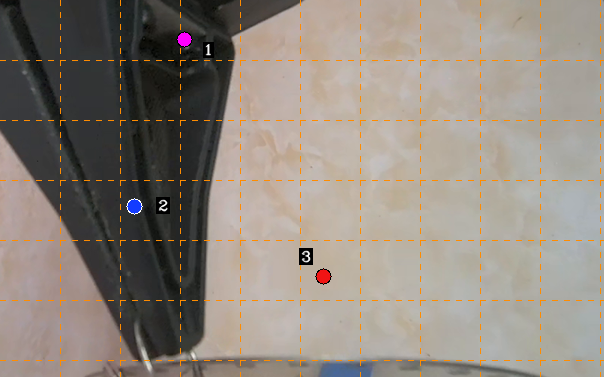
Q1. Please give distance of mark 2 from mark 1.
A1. 46 millimetres

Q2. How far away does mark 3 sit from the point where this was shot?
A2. 325 millimetres

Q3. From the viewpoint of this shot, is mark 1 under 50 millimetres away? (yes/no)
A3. no

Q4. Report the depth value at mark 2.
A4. 98 millimetres

